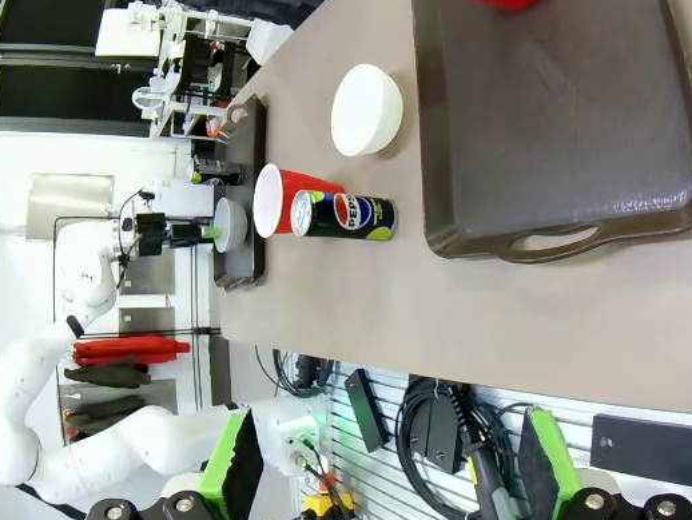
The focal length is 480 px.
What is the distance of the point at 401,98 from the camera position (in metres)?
0.559

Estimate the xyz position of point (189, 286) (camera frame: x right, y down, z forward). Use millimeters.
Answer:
(-1356, 219, 4039)

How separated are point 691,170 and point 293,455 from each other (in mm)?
930

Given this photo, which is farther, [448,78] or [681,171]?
[448,78]

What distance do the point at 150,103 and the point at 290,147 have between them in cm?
209.7

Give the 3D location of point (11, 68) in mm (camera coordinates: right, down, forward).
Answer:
(-2567, -1476, 2880)

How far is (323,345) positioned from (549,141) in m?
0.464

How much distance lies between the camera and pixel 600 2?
1.062 ft

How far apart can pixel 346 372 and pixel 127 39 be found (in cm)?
272.6

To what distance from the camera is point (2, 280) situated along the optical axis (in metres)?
3.114

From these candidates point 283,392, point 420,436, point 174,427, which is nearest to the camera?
point 420,436

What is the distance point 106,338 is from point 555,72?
13.224 ft

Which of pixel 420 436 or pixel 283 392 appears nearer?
pixel 420 436

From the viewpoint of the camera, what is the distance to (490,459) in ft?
1.864

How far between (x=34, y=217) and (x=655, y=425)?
396.2 cm

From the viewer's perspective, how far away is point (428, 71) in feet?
1.619

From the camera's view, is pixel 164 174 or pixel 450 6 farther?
pixel 164 174

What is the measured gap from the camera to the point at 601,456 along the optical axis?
0.452 meters

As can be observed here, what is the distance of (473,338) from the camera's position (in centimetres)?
45.9

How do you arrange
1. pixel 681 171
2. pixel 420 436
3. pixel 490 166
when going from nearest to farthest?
1. pixel 681 171
2. pixel 490 166
3. pixel 420 436

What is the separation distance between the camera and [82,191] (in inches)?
134.28

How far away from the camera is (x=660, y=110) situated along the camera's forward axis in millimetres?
289

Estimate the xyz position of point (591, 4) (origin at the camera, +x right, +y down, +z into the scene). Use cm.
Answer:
(20.0, -21.8, 33.2)
